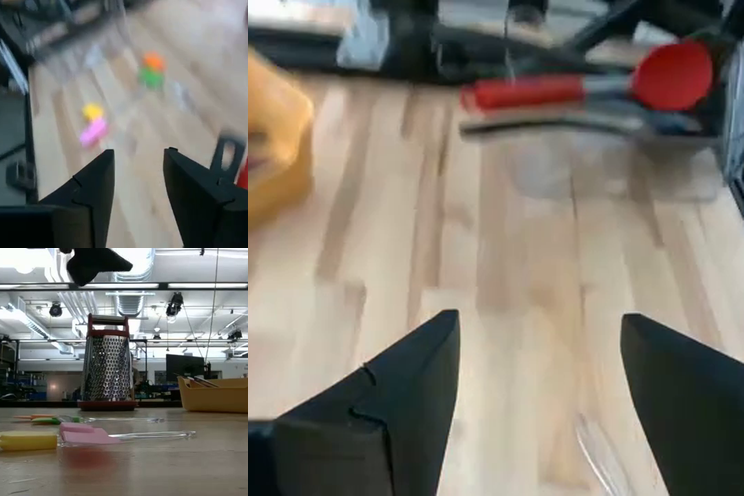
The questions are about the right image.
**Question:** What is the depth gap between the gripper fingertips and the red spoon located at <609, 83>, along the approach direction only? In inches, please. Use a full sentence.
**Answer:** The along-axis distance from the fingertips to the red spoon located at <609, 83> works out to 14.1in.

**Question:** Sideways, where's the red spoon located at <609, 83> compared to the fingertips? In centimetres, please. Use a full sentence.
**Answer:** Lining my fingers up with the red spoon located at <609, 83> takes a sideways move of 9.2cm to the right.

